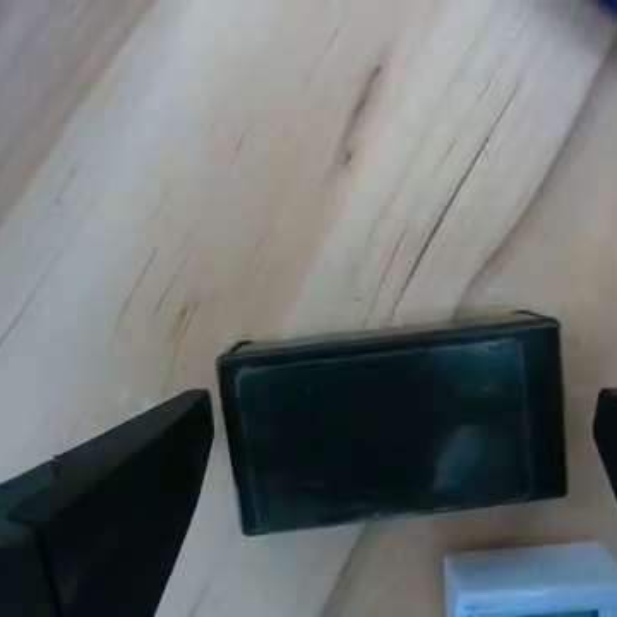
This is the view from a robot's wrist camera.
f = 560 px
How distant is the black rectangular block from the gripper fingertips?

1.3 centimetres

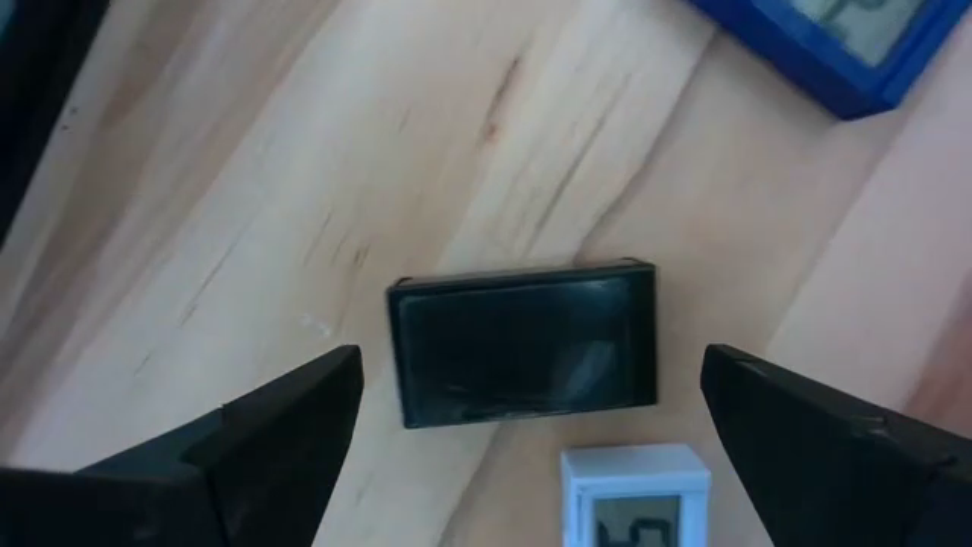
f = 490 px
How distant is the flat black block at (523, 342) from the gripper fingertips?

0.5 centimetres

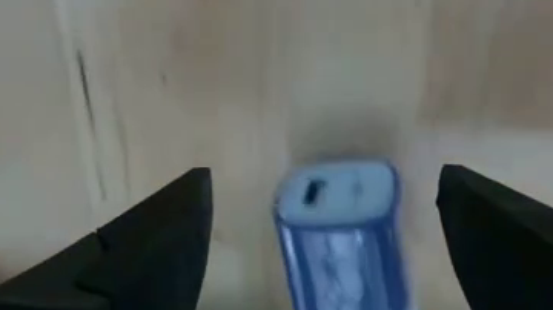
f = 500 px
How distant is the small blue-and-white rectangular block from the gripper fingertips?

2.7 centimetres

